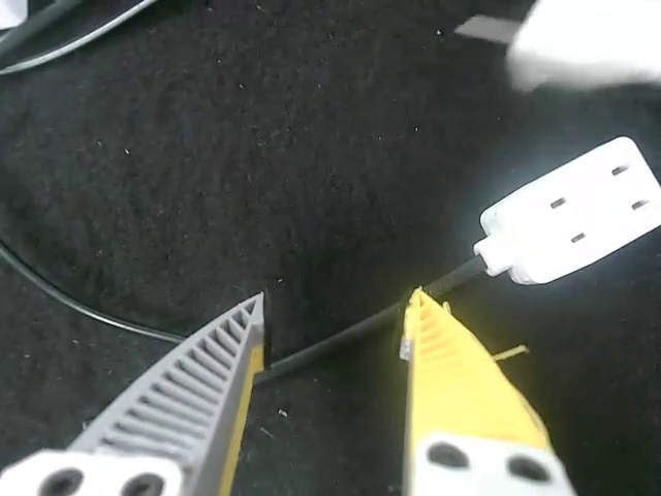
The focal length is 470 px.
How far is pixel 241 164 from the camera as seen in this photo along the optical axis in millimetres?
160

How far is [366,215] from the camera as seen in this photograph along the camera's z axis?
0.158 metres

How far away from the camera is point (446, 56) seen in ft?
0.550

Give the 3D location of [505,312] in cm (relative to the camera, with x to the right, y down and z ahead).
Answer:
(6.0, 2.3, 15.3)

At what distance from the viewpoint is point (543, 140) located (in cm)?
16.2

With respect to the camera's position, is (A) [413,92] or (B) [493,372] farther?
(A) [413,92]

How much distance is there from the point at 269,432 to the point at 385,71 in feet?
0.416

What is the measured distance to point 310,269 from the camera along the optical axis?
0.507ft

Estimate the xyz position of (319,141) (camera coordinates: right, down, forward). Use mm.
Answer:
(0, -35, 162)

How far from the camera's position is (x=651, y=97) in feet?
0.542

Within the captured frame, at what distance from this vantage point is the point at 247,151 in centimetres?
16.1

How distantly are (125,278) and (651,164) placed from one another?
0.181 m

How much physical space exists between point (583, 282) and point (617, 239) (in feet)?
0.070

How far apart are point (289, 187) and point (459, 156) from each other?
0.059 meters

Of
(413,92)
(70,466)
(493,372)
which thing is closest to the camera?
(70,466)

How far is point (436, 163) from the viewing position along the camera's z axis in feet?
0.527

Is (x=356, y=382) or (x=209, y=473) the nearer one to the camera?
(x=209, y=473)
